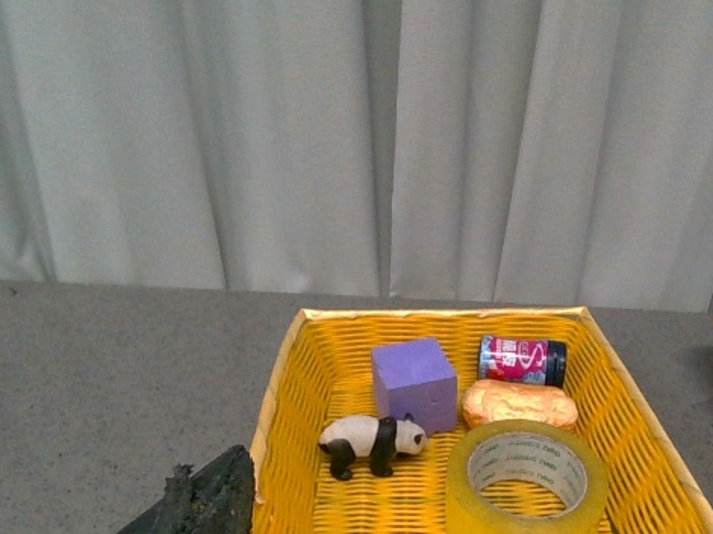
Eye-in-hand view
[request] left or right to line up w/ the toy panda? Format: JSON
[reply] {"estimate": "left"}
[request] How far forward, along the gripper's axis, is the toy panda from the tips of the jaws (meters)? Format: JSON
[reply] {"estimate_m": 0.282}
